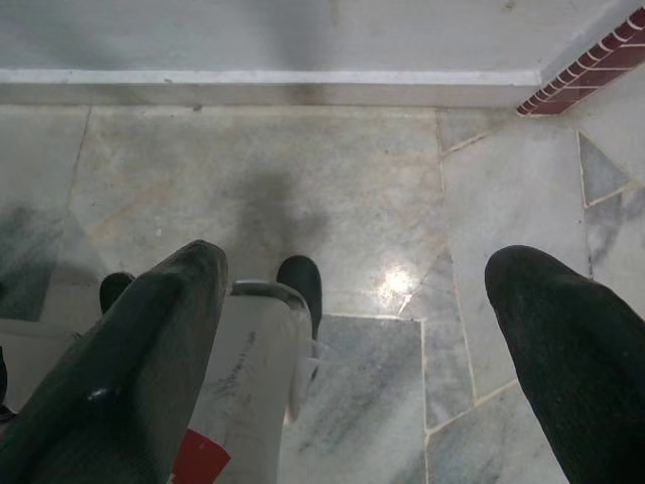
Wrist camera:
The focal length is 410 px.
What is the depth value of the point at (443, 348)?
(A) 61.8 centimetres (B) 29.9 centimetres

A

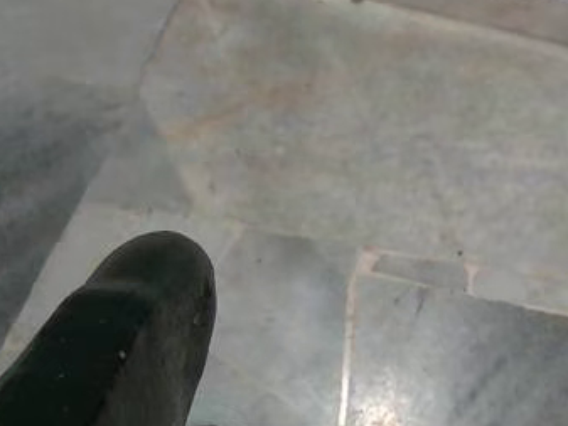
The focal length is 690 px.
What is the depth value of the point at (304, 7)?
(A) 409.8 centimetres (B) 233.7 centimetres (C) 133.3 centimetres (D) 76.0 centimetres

D

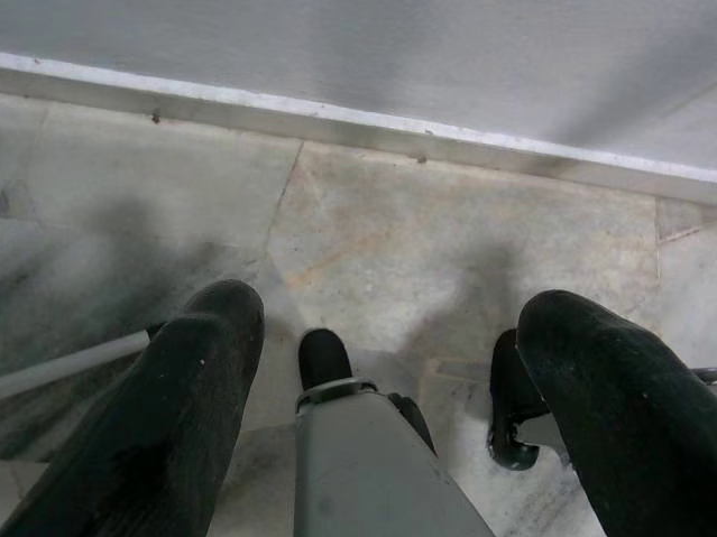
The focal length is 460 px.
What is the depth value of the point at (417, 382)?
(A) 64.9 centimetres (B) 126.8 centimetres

A

